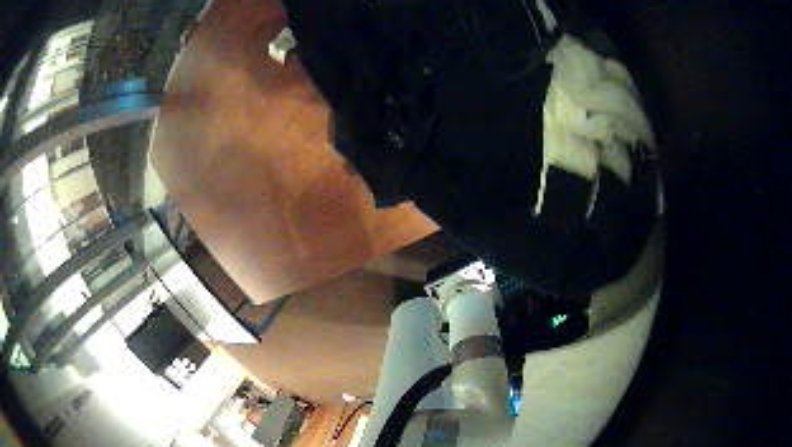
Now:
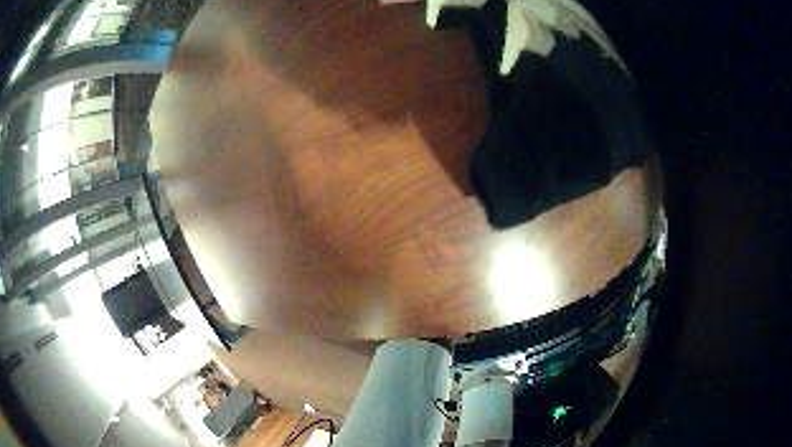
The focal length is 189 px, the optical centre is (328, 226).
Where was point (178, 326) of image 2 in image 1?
[205, 354]
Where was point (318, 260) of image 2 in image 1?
[305, 221]
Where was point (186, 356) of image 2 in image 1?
[220, 379]
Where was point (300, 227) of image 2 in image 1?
[290, 204]
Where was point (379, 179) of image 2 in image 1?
[323, 164]
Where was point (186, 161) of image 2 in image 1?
[197, 182]
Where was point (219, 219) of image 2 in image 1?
[235, 218]
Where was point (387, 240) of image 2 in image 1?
[338, 196]
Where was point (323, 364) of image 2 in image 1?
[349, 347]
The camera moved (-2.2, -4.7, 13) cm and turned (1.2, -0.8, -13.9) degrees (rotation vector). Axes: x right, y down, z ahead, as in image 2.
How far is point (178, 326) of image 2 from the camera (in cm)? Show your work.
Match in image 1: (205, 354)
Lens distortion: too large to triangulate
Depth ≈ 441.5 cm
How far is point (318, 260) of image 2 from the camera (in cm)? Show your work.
Match in image 1: (305, 221)
Lens distortion: small
Corrected for the turn = (305, 221) rotated by (-1.2, 0.8, 13.9) degrees = (309, 220)
Parallax in y = 220 - 260 = -40 px
Pixels from centre = 220 - 226 = -6 px
Depth = (focal length * move down - pixels from centre * move ahead) / parallax = (189 * (-4.7) - (-6) * 13) / (-40) = (-888.3 - (-78)) / (-40) = -810.3 / (-40) = 20.3 cm
